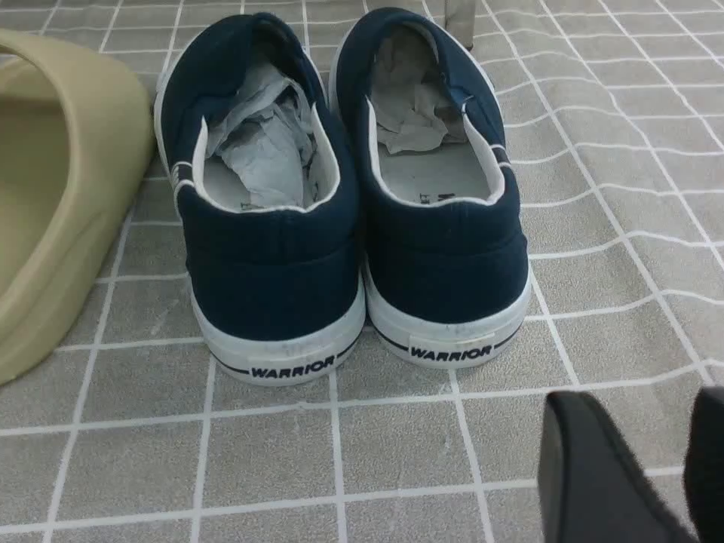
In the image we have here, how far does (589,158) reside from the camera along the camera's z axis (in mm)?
387

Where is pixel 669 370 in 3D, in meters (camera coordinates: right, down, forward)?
(0.122, 0.040, 0.271)

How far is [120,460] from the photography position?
0.253m

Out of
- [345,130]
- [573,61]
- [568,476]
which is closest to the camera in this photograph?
[568,476]

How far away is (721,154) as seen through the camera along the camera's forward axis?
0.387 meters

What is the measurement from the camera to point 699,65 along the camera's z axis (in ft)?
1.540

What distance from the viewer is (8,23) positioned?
566 mm

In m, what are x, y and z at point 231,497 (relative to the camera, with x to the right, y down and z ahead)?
(-0.046, 0.079, 0.239)

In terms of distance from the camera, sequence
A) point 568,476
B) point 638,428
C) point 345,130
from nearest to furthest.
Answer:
point 568,476 → point 638,428 → point 345,130

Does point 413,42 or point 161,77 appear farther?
point 161,77

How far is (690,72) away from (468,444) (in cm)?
34.4

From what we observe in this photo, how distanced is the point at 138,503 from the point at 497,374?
14.3 cm

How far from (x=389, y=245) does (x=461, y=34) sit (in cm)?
28.7

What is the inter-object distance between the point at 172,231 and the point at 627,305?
0.740 ft

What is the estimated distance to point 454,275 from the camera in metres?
0.252

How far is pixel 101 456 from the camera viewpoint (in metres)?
0.254

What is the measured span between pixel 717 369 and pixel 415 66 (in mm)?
198

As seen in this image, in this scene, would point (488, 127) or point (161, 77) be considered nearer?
point (488, 127)

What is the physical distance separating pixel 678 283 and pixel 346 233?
0.523ft

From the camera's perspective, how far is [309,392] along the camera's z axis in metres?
0.273

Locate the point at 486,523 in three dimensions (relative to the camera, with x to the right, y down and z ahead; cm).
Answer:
(4.1, 8.4, 22.6)

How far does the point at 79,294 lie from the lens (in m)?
0.308

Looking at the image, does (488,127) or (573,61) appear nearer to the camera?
(488,127)
